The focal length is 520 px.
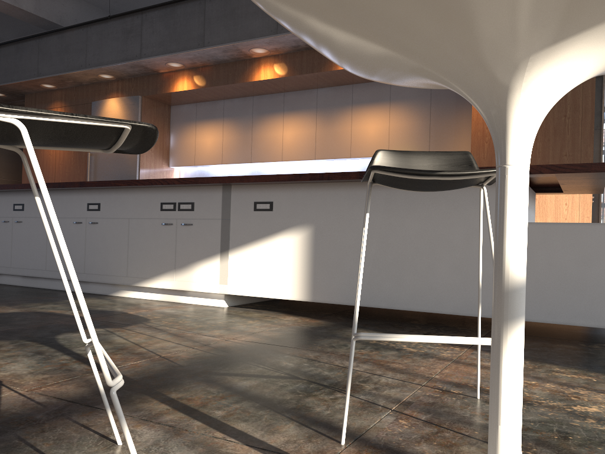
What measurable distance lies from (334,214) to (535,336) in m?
1.44

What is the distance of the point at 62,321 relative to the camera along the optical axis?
3080 millimetres

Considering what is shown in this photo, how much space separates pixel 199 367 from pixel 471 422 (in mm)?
1073

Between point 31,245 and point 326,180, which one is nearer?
point 326,180

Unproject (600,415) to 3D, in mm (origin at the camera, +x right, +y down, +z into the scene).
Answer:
(859, 552, 1629)

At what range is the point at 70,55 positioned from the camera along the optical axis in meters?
7.13

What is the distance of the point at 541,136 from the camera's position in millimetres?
4853

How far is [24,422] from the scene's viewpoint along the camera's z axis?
1.42 metres

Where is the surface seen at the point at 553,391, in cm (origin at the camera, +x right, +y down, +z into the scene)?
(83, 55, 189)

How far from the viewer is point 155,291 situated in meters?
4.25

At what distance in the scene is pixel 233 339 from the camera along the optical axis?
269cm

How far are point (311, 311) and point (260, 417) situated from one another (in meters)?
2.35

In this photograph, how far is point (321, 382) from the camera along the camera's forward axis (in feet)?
6.27

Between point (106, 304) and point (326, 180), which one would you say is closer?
point (326, 180)

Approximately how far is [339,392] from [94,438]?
31.1 inches

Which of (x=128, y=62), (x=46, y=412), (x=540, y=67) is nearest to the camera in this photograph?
(x=540, y=67)

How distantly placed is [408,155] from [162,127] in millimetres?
6491

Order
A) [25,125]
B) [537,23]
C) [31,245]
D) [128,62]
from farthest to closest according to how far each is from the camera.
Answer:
1. [128,62]
2. [31,245]
3. [25,125]
4. [537,23]

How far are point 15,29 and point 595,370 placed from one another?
400 inches

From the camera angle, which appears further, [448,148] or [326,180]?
[448,148]

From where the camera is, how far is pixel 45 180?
8077 mm

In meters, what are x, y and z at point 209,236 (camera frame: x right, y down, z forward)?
(-0.87, -0.02, 3.94)

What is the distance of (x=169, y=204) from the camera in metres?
4.12
